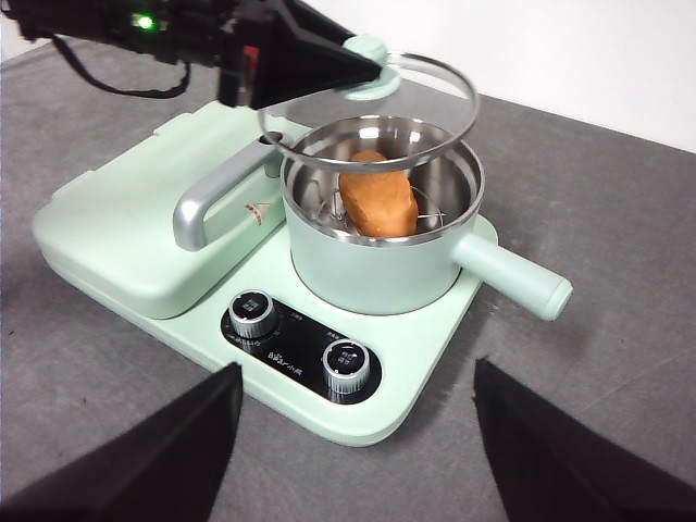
What's the depth of the surface at 298,173 in this frame? (Unit: centimetres) About 38.7 centimetres
distance from camera to the surface at 389,326? (Unit: centimetres) About 38.2 centimetres
Please verify whether the lens is less than 63 centimetres from the surface at 365,429. (Y/N) Y
Camera distance of the surface at 518,407? (Unit: centimetres) About 9.4 centimetres
i need the depth for the surface at 251,241
(Unit: centimetres) About 42.5 centimetres
If I'm looking through this camera, how far away is the surface at 411,425? (Unit: centimetres) About 38.5 centimetres
what depth is the surface at 98,484 at
(Unit: centimetres) About 7.2 centimetres
Length of the straight line joining the surface at 251,241 and the surface at 298,173? (Unit: centimetres) About 7.9 centimetres
